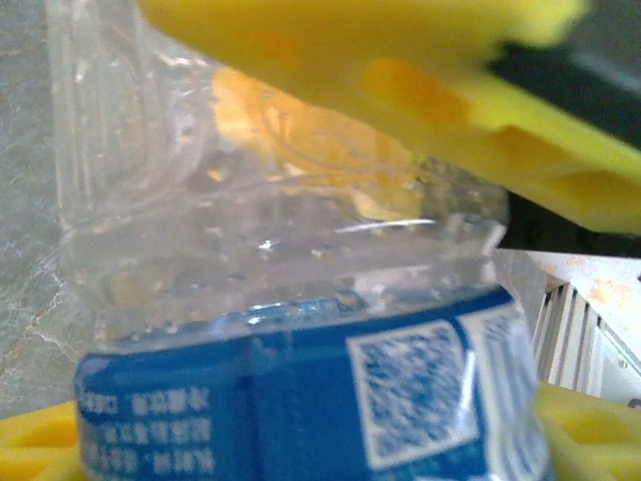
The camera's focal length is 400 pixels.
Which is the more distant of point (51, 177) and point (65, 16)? point (65, 16)
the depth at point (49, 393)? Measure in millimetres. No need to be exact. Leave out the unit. 233
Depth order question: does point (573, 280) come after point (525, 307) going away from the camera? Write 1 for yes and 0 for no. 1
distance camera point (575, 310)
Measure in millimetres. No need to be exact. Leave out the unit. 583
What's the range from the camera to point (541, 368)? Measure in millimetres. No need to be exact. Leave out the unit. 488
